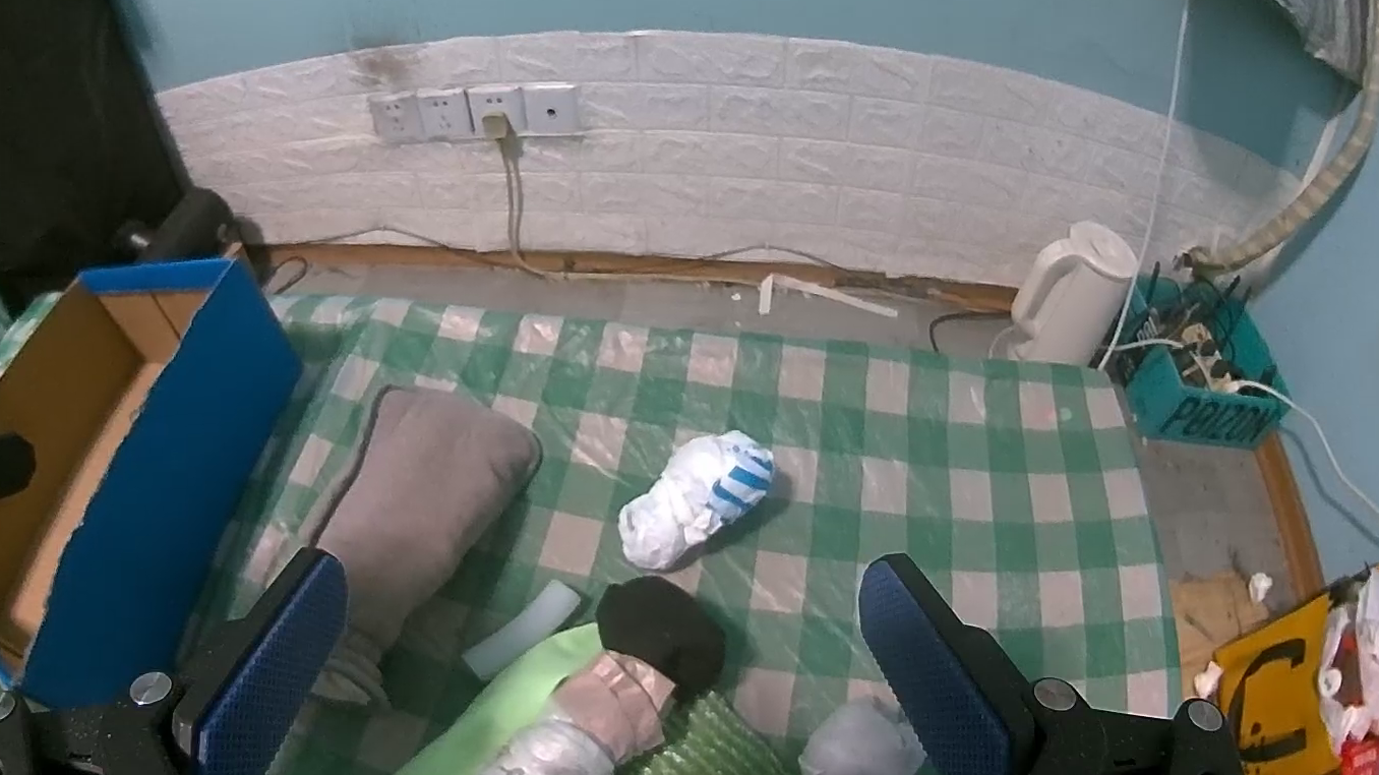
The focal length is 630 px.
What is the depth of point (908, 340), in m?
0.906
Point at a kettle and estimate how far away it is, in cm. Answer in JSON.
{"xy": [1071, 295], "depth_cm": 68.6}
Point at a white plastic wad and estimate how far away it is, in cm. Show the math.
Position in the image: (695, 498)
Edges: (620, 549), (760, 445)
Apparent size = √((760 − 620)² + (549 − 445)²) = 174 px
Real size ≈ 9.4 cm
Distance from the camera = focal length × real size / apparent size = 630 × 9.4 / 174 = 34.0 cm
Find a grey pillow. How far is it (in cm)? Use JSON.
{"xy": [425, 478], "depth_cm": 33.3}
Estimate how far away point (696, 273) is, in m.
1.010
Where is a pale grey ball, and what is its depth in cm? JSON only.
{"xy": [862, 753], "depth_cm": 21.9}
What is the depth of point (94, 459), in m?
0.408
